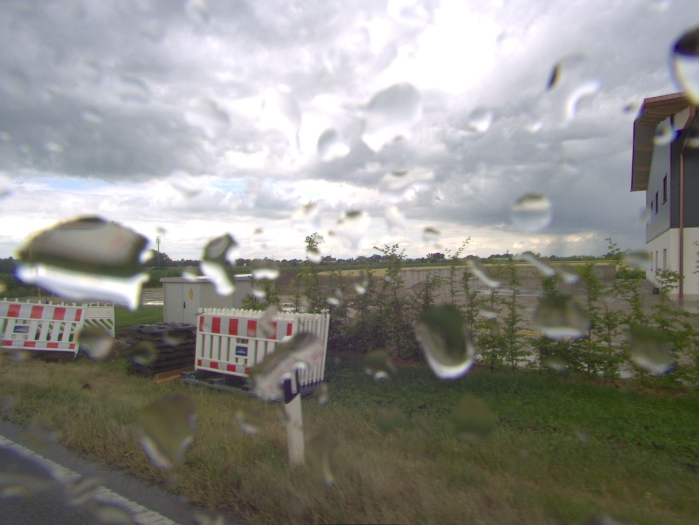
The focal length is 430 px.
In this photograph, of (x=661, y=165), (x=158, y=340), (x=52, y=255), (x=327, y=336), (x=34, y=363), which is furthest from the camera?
(x=661, y=165)

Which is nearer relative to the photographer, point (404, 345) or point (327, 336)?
point (327, 336)

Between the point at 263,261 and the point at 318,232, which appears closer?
the point at 318,232

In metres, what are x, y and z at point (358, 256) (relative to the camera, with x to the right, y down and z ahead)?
(0.17, -0.12, 8.45)

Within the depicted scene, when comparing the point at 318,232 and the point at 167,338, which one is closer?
the point at 167,338

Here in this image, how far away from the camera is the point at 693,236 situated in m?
18.0

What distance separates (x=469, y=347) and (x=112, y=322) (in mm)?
13892

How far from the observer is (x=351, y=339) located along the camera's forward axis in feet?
26.6

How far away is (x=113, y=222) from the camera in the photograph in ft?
59.1

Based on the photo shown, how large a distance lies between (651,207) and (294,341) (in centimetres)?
3483

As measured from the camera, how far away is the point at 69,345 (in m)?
8.89

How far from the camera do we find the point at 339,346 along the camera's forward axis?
8326 mm

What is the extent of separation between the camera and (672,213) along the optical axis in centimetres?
1836

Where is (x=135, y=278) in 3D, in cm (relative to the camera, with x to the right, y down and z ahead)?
(-2291, 171, 4642)

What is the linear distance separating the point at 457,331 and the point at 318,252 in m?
3.13

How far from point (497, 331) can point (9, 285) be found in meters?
42.3

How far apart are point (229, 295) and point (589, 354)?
34.9ft

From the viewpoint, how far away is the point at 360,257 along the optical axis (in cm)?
852

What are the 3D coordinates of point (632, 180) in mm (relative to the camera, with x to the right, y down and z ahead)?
(24348, -6801, 36509)

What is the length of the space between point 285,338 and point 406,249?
2.61m

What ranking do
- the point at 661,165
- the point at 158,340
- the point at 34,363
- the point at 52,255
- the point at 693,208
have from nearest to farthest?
the point at 158,340
the point at 34,363
the point at 693,208
the point at 52,255
the point at 661,165

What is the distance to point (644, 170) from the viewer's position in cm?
3382

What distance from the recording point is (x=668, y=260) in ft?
64.0
